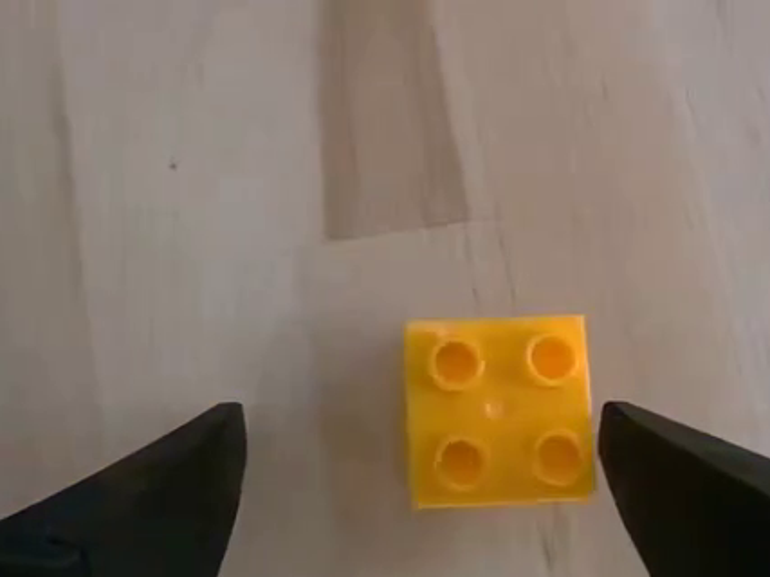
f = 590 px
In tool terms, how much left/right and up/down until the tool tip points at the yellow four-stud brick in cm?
1.0 centimetres to the right, 0.7 centimetres up
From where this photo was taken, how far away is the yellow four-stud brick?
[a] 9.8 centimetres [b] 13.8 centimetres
[a] 9.8 centimetres
